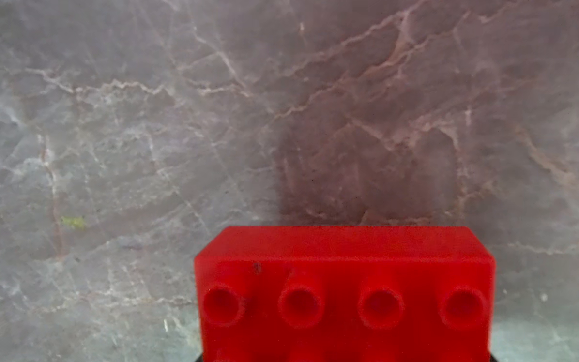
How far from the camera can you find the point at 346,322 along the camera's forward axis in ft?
0.233

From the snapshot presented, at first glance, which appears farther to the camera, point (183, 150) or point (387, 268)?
point (183, 150)

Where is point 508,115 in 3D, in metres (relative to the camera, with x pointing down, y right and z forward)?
(-0.018, 0.065, 0.086)

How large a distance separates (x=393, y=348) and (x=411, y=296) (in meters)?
0.012

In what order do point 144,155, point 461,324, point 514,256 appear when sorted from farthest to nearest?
point 144,155 → point 514,256 → point 461,324

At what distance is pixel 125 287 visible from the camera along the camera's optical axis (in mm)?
131

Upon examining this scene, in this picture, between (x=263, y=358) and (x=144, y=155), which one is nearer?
(x=263, y=358)

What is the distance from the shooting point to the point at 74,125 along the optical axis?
122 mm

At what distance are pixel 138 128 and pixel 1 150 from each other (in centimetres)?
5.1

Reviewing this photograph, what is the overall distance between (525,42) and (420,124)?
0.036 metres

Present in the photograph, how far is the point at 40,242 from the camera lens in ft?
0.443

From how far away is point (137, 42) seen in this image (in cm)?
11.0

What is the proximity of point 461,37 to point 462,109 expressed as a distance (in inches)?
0.75

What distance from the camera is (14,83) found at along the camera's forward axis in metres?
0.124

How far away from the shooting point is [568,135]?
0.272 feet

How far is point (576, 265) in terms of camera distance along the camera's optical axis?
0.089m

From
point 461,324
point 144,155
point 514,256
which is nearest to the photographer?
point 461,324

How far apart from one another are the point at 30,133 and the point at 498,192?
155 millimetres

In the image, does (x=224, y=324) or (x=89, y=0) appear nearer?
(x=224, y=324)

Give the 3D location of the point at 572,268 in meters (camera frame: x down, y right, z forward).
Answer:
(0.026, 0.090, 0.090)

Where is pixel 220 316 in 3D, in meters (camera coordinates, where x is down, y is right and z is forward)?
(0.027, -0.014, 0.075)

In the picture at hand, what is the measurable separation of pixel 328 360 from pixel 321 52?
0.252ft

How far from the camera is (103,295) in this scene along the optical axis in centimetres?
13.4
